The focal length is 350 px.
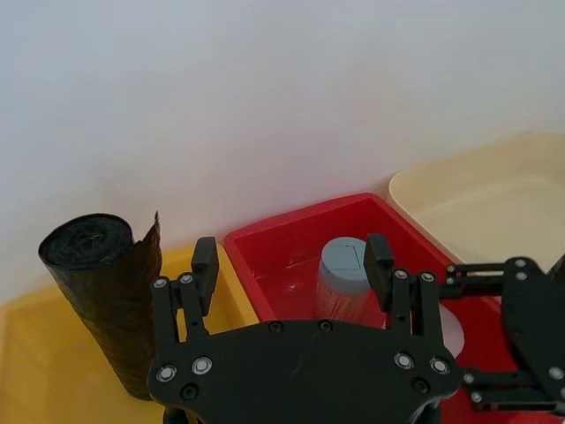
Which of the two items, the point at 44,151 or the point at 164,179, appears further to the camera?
the point at 164,179

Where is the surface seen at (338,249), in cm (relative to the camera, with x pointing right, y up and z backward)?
(4.9, -2.9, -30.6)

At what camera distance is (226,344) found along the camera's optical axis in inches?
4.05

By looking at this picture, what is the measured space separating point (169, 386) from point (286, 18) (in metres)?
0.261

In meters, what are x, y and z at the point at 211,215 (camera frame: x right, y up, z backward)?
(-0.068, 0.000, -0.334)

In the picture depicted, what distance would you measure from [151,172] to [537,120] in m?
0.528

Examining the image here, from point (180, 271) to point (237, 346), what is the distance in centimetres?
22.8

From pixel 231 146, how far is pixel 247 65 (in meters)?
0.067

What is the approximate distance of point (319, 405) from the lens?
87 millimetres

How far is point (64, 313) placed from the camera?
0.956 ft

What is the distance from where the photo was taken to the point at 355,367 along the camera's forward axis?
9.5 cm

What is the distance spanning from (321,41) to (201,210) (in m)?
0.181

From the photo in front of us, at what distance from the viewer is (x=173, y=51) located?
0.790ft

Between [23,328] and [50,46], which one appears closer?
[50,46]

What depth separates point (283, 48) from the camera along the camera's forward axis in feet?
0.899

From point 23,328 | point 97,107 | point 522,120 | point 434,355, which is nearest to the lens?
point 434,355

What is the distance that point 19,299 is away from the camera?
0.275 metres

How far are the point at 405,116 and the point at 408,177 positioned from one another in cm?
7.8

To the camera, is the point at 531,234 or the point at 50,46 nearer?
the point at 50,46

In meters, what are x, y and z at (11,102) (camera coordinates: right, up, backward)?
(-0.171, 0.071, -0.217)

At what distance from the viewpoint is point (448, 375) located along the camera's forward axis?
0.304 feet

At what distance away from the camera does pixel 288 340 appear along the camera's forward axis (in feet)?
0.339

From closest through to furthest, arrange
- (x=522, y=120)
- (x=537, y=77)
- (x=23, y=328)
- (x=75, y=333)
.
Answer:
(x=23, y=328), (x=75, y=333), (x=537, y=77), (x=522, y=120)
